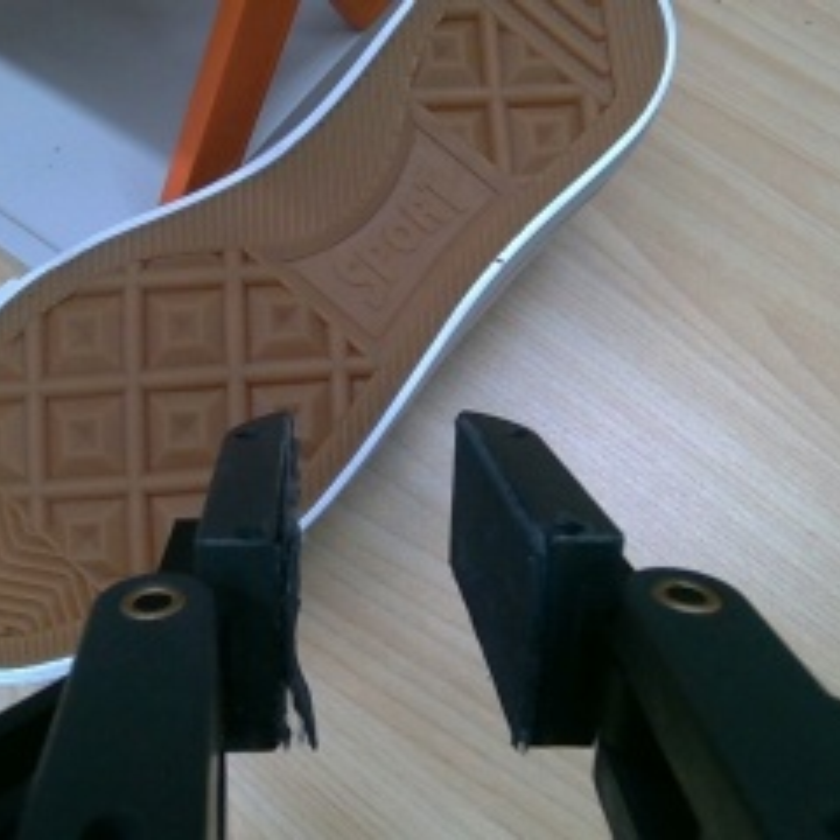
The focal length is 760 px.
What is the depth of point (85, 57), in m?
0.260
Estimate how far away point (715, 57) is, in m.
0.283
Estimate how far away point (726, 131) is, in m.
0.272
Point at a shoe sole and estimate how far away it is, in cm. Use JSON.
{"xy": [285, 295], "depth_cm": 18.2}
